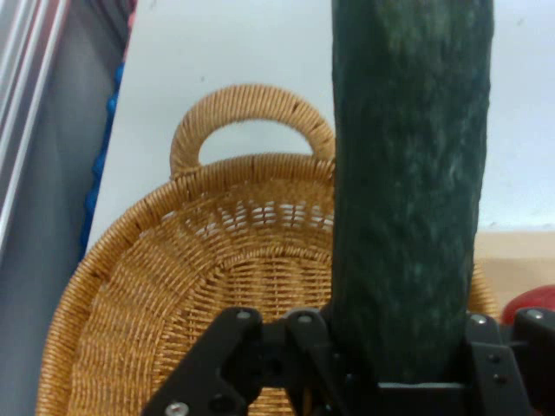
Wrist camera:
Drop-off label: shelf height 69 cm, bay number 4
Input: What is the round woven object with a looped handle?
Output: It is a wicker basket.
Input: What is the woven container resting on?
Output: a white surface
Input: Estimate the distance between the camera and the point at 386,195. Use cm. Use a full sentence.
Output: Seen from the camera, the point at 386,195 lies at a depth of 11 cm.
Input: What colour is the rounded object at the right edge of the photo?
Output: The rounded object at the right edge is red.
Input: What depth would a depth sensor at the camera report for the cucumber located at 408,173, in cm? Use a full sentence.
Output: From where the picture was taken, the cucumber located at 408,173 is about 10 cm away.
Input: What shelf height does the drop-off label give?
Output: 69 cm
